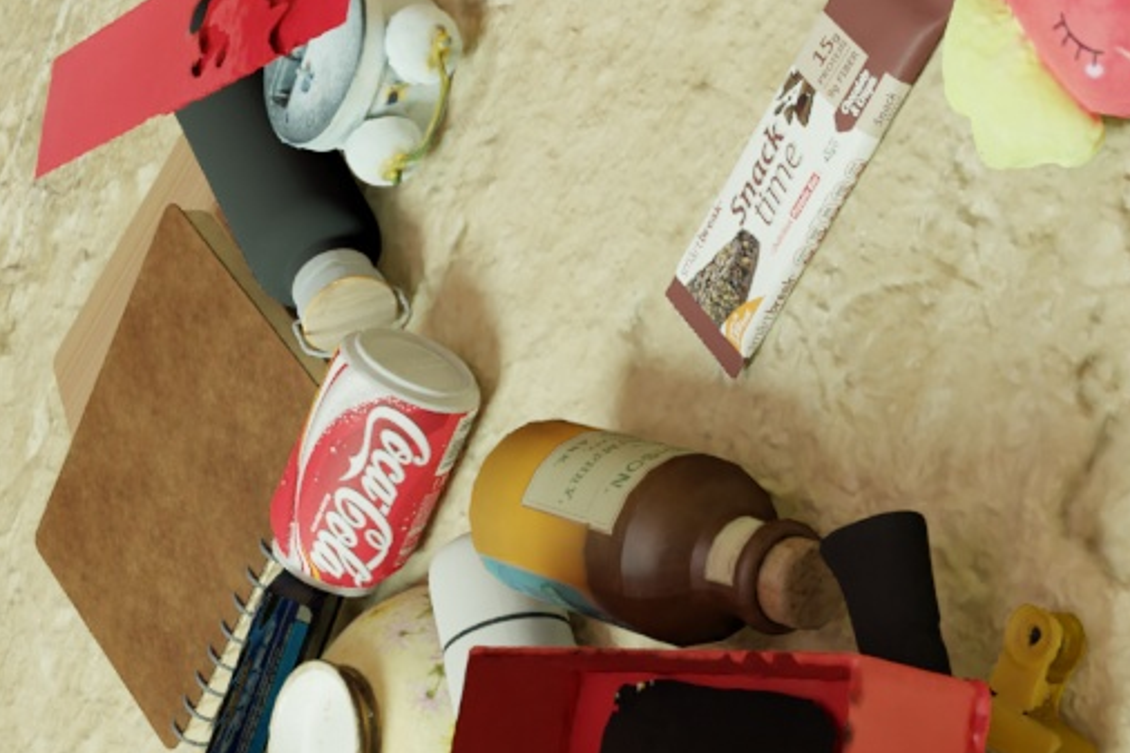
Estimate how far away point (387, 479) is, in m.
0.840
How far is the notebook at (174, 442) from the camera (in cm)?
99.7
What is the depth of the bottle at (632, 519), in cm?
71.9
